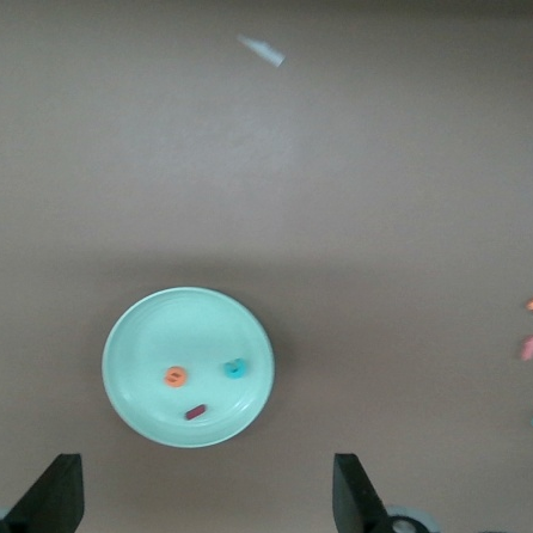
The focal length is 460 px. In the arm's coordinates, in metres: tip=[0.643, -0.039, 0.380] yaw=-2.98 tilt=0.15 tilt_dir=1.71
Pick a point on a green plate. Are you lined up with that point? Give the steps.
Green plate: pixel (144, 329)
Going straight down, the gripper lands at: (229, 268)
Offset right in the image ≈ -0.104 m
Offset up in the image ≈ -0.070 m
Image right, in the arm's axes = (cos(yaw), sin(yaw)) = (cos(-2.98), sin(-2.98)) = (-0.987, -0.161)
Image up, in the arm's axes = (-sin(yaw), cos(yaw)) = (0.161, -0.987)
Move = offset right × image right + offset up × image up = -0.104 × (-0.987, -0.161) + (-0.070) × (0.161, -0.987) = (0.091, 0.086) m
New position = tip + move = (0.643, -0.039) + (0.091, 0.086) = (0.734, 0.047) m
Distance to move = √(0.091² + 0.086²) = 0.125 m
Lined up (within 0.02 m)? 0.125 ≥ 0.02, so no
